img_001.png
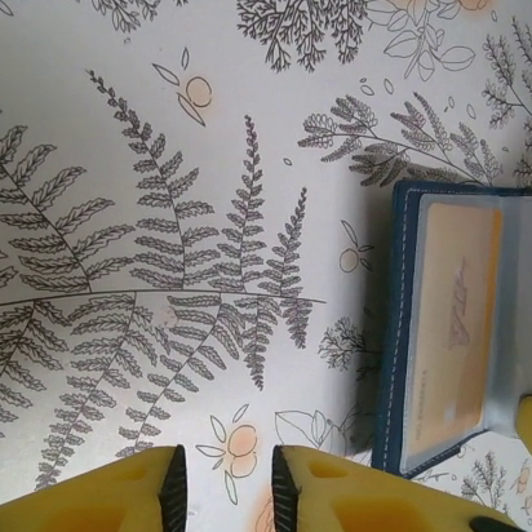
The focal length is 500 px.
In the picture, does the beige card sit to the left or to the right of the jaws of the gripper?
Right.

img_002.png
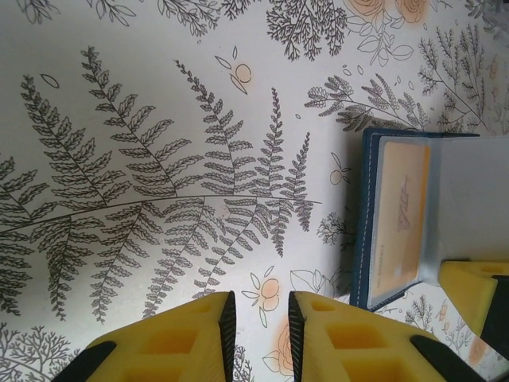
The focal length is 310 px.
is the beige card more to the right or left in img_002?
Right.

